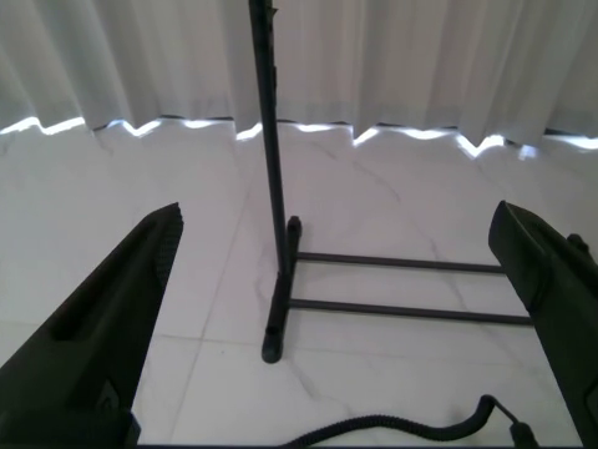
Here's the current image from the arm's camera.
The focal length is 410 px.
Which one is more distant from the lens: the spot at (293, 226) or the spot at (530, 142)?
Answer: The spot at (530, 142)
nearer the camera? the spot at (161, 368) or the spot at (120, 50)
Answer: The spot at (161, 368)
Would you say the spot at (314, 112) is behind the spot at (317, 235), depth-wise, from the camera's view? (yes/no)
Answer: Yes
In this photo, does the spot at (26, 283) lie less than 200 cm from the point the shot was taken from? (yes/no)
Answer: Yes
